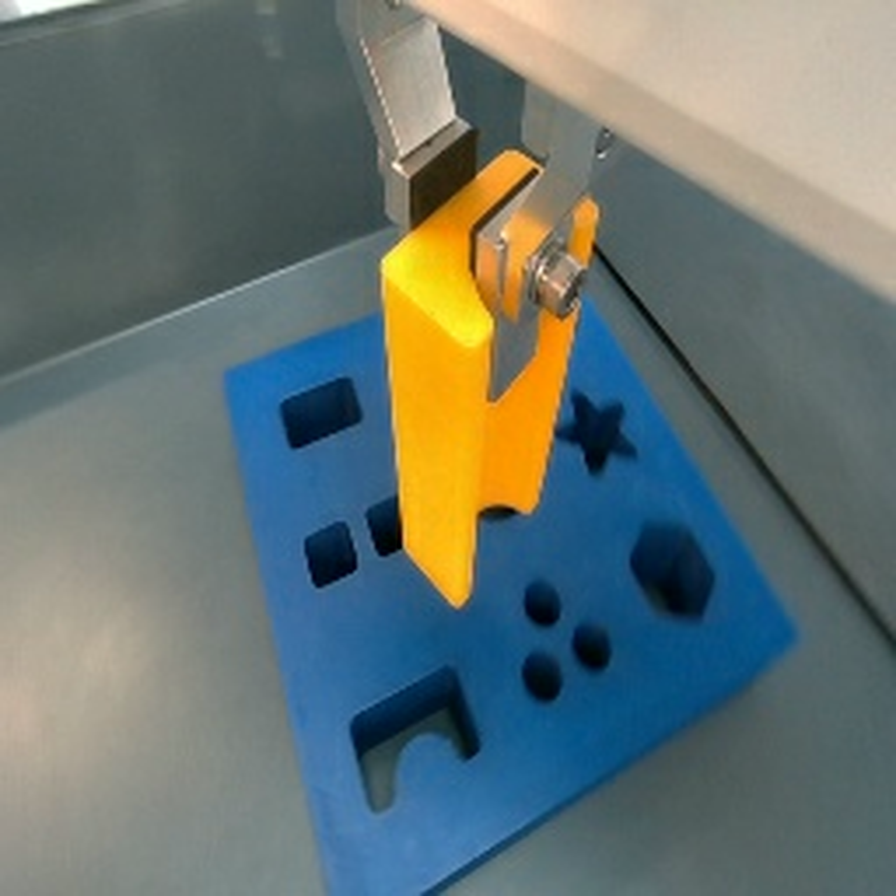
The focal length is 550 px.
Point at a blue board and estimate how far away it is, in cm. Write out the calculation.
Pixel: (600, 624)
Edges: (275, 631), (733, 531)
Size in the image = sqrt((733 - 275)**2 + (631 - 531)**2) = 469 px
True size ~ 23.3 cm
Distance from the camera = focal length * true size / size in the image = 550 * 23.3 / 469 = 27.3 cm
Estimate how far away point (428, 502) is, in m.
0.165
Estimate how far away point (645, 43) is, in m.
0.067
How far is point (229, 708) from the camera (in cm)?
28.4
